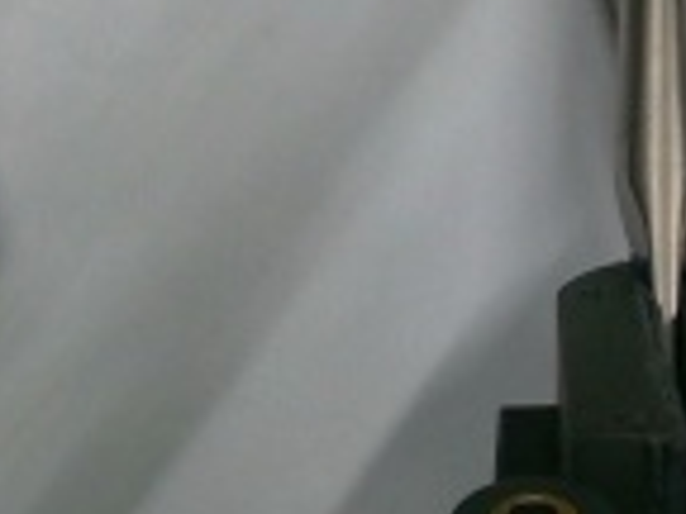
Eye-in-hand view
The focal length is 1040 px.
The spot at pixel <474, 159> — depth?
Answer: about 12.1 centimetres
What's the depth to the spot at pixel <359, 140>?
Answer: about 12.3 centimetres
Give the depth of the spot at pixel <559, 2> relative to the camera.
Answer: about 12.7 centimetres
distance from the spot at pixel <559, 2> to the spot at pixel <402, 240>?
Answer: about 3.7 centimetres
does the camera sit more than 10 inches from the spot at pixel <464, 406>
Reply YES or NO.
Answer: NO
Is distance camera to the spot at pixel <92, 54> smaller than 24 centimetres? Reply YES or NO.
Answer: YES
